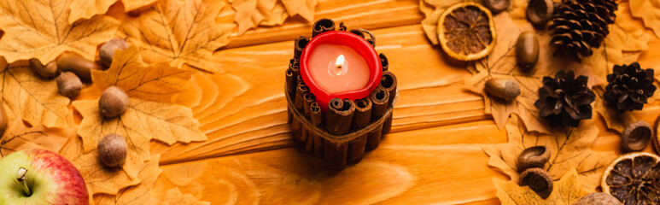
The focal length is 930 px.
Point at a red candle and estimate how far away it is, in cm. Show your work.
Pixel: (340, 67)
Edge pixels: (300, 62), (382, 71)
Size in pixels = √((382 − 300)² + (71 − 62)²) = 82 px
Real size ≈ 5.7 cm
Distance from the camera = focal length × real size / size in pixels = 930 × 5.7 / 82 = 64.6 cm
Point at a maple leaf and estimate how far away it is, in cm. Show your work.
Pixel: (514, 73)
Edge pixels: (471, 66), (599, 83)
Size in pixels = √((599 − 471)² + (83 − 66)²) = 129 px
Real size ≈ 10.1 cm
Distance from the camera = focal length × real size / size in pixels = 930 × 10.1 / 129 = 72.8 cm
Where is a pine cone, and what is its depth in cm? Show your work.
Pixel: (564, 99)
Edge pixels: (539, 108), (591, 90)
Size in pixels = √((591 − 539)² + (108 − 90)²) = 55 px
Real size ≈ 4.1 cm
Distance from the camera = focal length × real size / size in pixels = 930 × 4.1 / 55 = 69.3 cm
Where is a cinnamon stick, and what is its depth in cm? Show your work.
Pixel: (358, 124)
Edge pixels: (354, 162), (365, 98)
Size in pixels = √((365 − 354)² + (162 − 98)²) = 65 px
Real size ≈ 4.5 cm
Distance from the camera = focal length × real size / size in pixels = 930 × 4.5 / 65 = 64.4 cm
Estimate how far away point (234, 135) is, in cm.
70.6
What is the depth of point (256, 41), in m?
0.738
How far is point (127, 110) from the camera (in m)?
0.700
